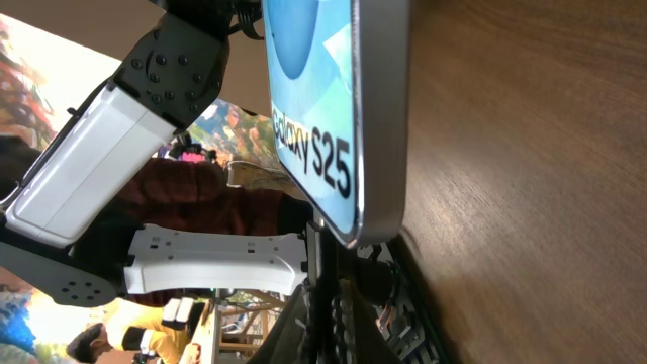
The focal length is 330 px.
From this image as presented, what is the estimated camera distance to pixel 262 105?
33.21 inches

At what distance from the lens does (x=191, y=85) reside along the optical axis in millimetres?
234

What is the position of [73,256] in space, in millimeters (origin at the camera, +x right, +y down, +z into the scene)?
(-236, 72, 310)

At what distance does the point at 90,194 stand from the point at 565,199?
43.6 centimetres

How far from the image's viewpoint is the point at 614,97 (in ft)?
0.98

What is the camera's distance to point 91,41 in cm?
71.5

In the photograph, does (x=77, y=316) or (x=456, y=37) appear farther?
(x=77, y=316)

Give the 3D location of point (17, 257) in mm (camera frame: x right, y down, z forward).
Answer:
(-271, 68, 291)

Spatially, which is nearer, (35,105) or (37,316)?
(35,105)

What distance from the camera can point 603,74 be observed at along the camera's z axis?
0.31 metres

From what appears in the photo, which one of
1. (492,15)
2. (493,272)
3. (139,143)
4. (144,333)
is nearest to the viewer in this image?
(139,143)

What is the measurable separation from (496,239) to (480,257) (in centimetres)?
2.9

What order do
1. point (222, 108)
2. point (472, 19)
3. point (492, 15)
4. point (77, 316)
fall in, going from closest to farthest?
point (492, 15) → point (472, 19) → point (222, 108) → point (77, 316)

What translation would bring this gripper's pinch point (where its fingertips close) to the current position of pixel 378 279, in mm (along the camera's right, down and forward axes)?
(79, 99, 351)

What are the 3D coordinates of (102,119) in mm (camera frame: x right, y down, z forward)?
(-165, -46, 247)

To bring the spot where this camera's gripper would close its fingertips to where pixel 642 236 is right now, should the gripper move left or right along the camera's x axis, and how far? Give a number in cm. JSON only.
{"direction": "right", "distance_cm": 25.2}

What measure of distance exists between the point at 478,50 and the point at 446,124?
11.5cm

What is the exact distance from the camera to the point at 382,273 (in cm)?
45.2

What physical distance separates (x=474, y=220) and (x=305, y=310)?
0.38 m

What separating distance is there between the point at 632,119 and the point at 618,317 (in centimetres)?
16.7

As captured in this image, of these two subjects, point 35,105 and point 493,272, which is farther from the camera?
point 35,105

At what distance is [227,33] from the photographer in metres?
0.23

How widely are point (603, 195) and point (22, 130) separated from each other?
10.422 feet

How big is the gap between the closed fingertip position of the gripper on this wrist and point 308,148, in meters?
0.05

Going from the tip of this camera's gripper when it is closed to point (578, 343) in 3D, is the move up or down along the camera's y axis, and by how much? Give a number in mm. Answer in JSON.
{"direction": "down", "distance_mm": 101}

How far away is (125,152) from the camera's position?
26.5 cm

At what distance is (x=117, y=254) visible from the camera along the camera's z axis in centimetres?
33.7
